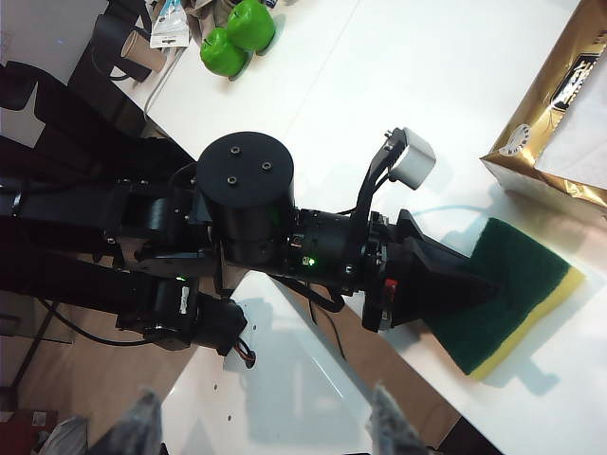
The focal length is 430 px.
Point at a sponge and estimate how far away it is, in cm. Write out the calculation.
Location: (479, 334)
Edge pixels: (458, 365), (539, 244)
Apparent size = √((539 - 458)² + (365 - 244)²) = 146 px
Physical size ≈ 10.0 cm
Depth = focal length · physical size / apparent size = 430 · 10.0 / 146 = 29.5 cm
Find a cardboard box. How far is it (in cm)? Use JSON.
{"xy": [532, 135], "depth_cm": 28.4}
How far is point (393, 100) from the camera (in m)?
0.487
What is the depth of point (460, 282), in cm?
30.0
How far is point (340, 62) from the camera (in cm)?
58.8
